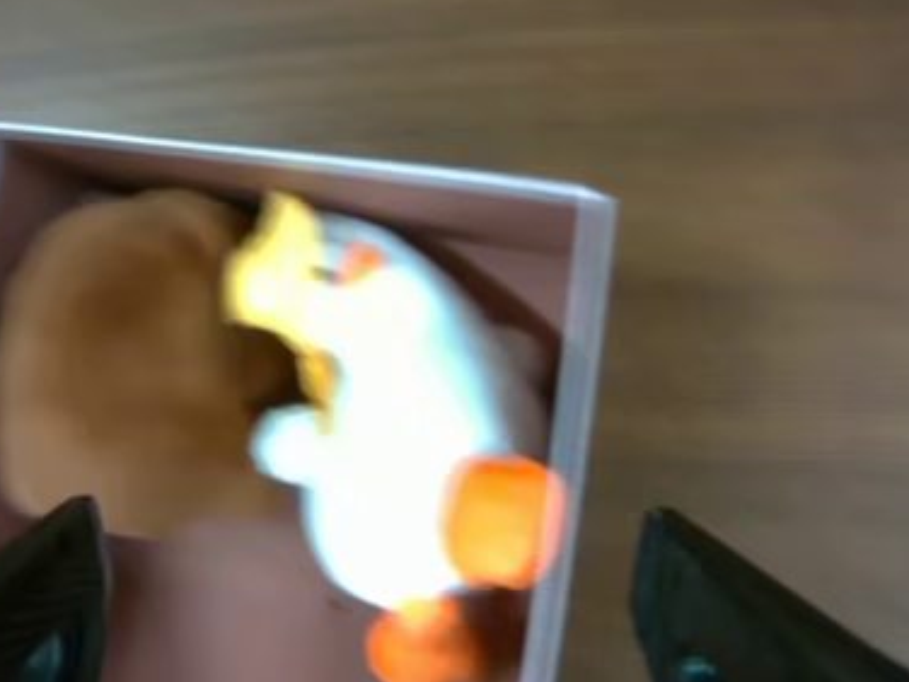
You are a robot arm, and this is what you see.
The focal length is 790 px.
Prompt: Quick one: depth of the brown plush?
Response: ~23.0 centimeters.

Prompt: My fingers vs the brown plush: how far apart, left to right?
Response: Left 7.4 centimeters.

